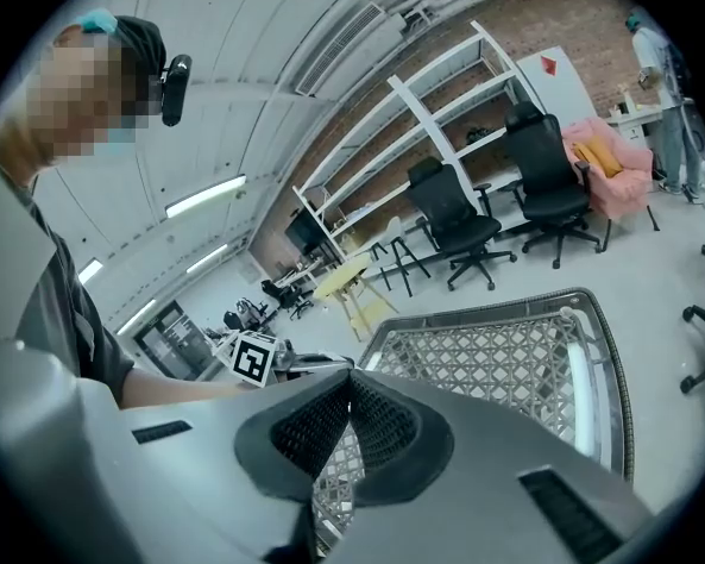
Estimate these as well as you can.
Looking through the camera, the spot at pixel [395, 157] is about 2.12 m away.
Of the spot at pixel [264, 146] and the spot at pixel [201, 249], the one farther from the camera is the spot at pixel [201, 249].
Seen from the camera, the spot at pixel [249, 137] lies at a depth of 1.92 m.
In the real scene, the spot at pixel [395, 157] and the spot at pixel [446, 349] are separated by 2.53 m, point to point.
